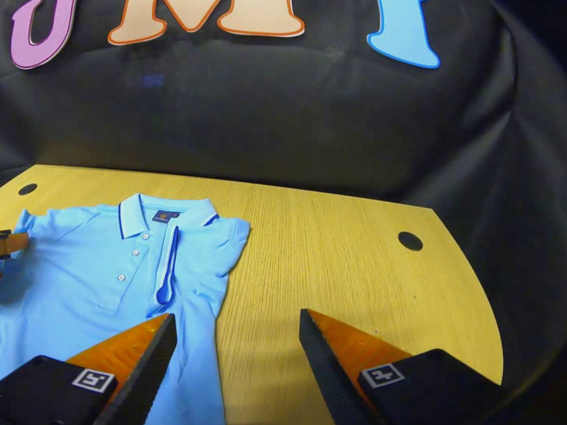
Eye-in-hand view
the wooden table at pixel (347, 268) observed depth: 34.3 cm
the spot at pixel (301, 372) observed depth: 20.3 cm
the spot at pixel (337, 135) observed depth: 44.6 cm
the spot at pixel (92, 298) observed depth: 21.2 cm
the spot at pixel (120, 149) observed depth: 42.1 cm
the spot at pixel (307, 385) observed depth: 19.1 cm
